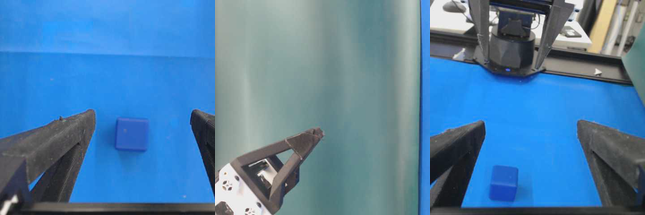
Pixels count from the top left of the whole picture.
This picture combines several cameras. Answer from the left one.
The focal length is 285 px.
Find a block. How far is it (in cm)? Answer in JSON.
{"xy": [132, 133], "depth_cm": 33.7}
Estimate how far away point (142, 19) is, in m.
0.41
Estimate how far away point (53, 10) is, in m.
0.41
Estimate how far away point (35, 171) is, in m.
0.10
